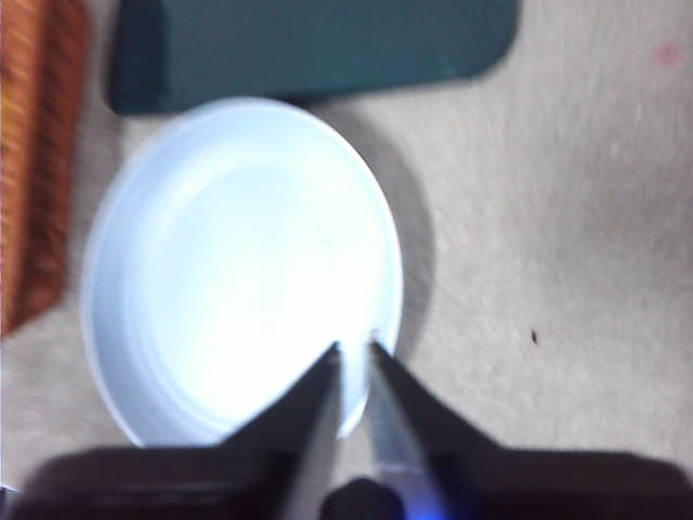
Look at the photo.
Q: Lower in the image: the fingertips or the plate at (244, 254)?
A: The fingertips are lower in the image.
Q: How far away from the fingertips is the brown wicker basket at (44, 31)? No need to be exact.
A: The brown wicker basket sits 12 inches from the gripper's fingertips.
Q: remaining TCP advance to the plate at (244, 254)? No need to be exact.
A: Moving straight along its axis, the tool tip reaches the level of the plate after 6 inches.
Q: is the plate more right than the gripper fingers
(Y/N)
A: N
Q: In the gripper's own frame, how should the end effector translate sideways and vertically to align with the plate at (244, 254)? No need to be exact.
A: To center the plate at (244, 254) on the tool axis, the gripper moves 2 inches to the left and 1 inch down.
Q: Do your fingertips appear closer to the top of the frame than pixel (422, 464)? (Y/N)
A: Y.
